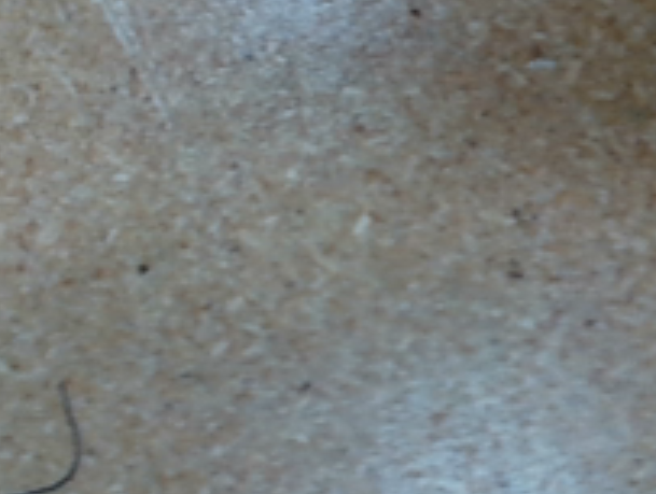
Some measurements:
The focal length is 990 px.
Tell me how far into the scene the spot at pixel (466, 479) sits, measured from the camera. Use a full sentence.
The camera is separated from the spot at pixel (466, 479) by 13.6 centimeters.
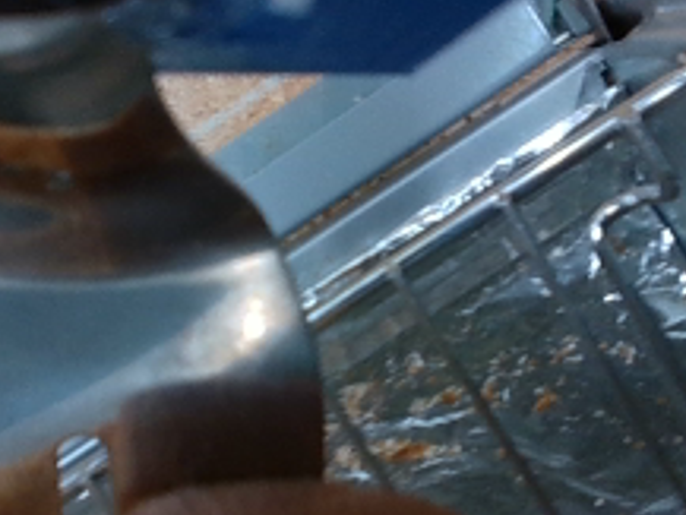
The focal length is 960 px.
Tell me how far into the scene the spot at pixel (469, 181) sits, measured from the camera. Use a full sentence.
The camera is separated from the spot at pixel (469, 181) by 18.3 centimeters.
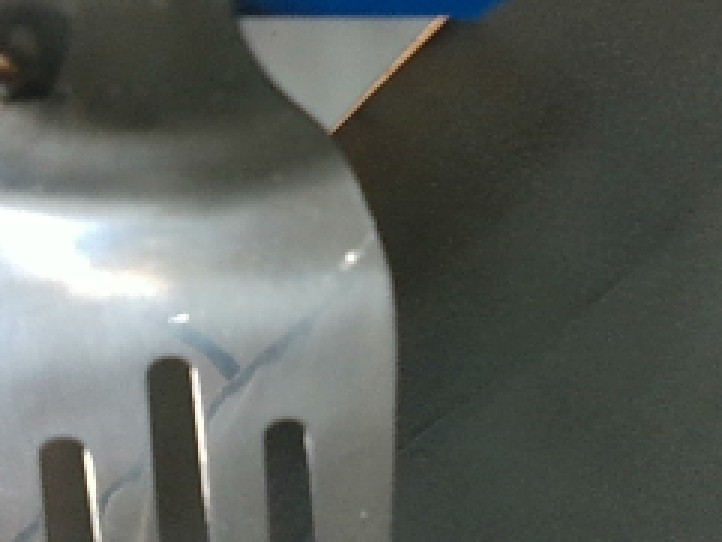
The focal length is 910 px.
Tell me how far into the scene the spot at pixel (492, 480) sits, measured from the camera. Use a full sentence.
The camera is separated from the spot at pixel (492, 480) by 30.1 centimeters.
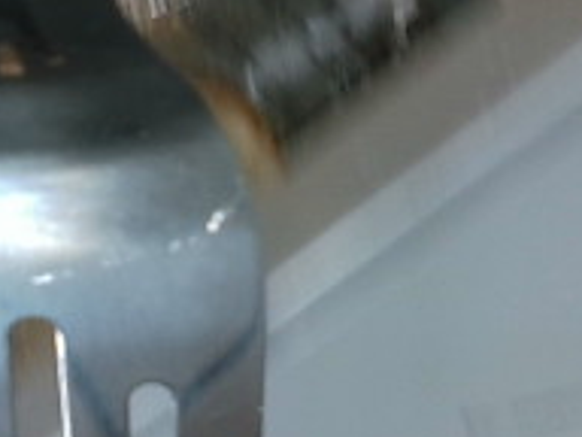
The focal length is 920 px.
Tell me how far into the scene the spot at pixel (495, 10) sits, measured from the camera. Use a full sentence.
The camera is separated from the spot at pixel (495, 10) by 16.6 centimeters.
